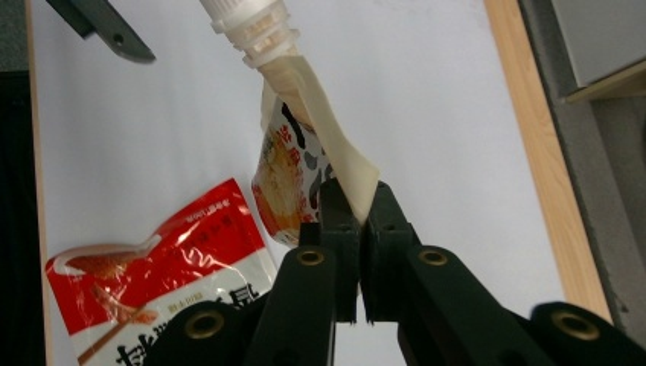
Question: Which of the two, the point at 41,221 or the point at 476,83, is further from the camera?
Answer: point at 476,83

Question: From the camera's point of view, which is nearer: the point at 20,345 or the point at 486,226?
Answer: point at 20,345

Question: What is the distance between the camera and the point at 125,119? Use m. A rough figure will do. Leave out the unit.
Answer: 0.29

Question: the depth at the point at 630,93? Use m. A rough figure will do. Leave out the unit.
Answer: 1.39

Question: Please tell me the depth of the point at 564,96 as seen from the camera. Use m. A rough figure will do. Leave out the unit.
Answer: 1.33

